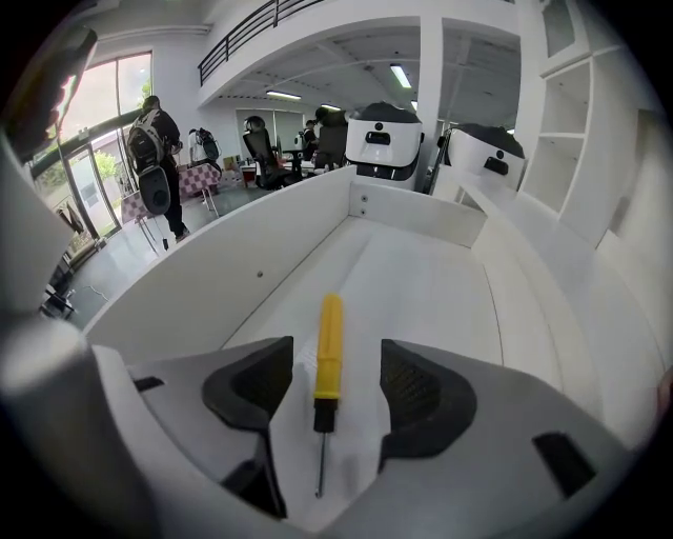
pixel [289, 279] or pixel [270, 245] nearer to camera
Pixel [270, 245]
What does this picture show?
It shows a wide-angle view from your gripper of a yellow-handled screwdriver lying on a white surface, with an office-like room in the background.
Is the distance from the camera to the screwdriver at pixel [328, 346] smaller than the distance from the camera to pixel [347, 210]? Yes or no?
Yes
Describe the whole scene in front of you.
A yellow-handled screwdriver with a black collar lies in a white, tray-like space between the two black-padded jaws of your gripper. Beyond it is a bright room with office chairs, two white rounded machines or containers with dark tops, and white shelving on the right. On the left, a person wearing a backpack stands near a table with a checked cover and large glass windows.
